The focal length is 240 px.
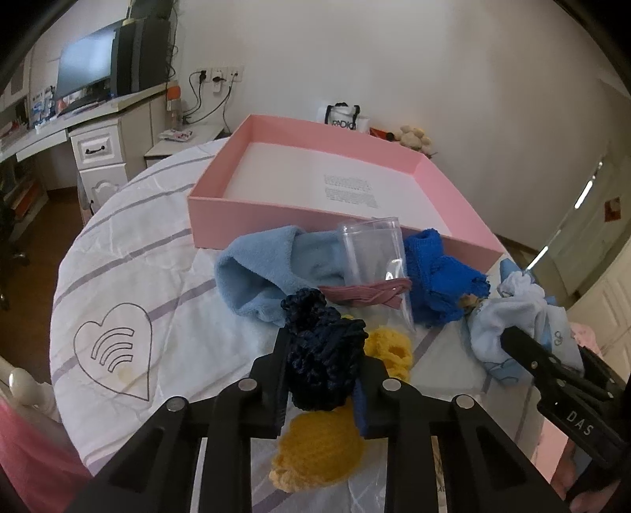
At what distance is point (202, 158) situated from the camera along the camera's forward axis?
0.278 meters

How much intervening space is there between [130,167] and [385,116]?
1.515 metres

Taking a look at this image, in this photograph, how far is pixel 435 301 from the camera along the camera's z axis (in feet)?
0.581

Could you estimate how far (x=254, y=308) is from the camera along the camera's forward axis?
0.156 meters

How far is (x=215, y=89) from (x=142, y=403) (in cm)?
162.9

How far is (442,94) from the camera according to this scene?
3.923ft

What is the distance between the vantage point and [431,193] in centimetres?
35.9

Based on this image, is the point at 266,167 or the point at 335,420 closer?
the point at 335,420

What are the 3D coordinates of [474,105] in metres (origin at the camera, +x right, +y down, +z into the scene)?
(1.109, -1.233, 1.229)

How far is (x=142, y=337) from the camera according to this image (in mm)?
135

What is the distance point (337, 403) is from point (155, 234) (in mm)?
209

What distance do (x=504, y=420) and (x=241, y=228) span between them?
28.0 centimetres

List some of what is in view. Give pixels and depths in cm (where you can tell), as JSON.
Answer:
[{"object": "desk", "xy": [130, 253], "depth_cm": 17.5}, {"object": "yellow knit", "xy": [320, 450]}]

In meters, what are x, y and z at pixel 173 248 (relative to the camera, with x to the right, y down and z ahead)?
(-0.126, -0.025, 0.191)

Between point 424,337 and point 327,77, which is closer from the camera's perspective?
point 424,337

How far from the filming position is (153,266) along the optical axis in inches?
6.88

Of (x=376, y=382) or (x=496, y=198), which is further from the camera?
(x=496, y=198)

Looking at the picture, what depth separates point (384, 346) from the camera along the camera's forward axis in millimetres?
128
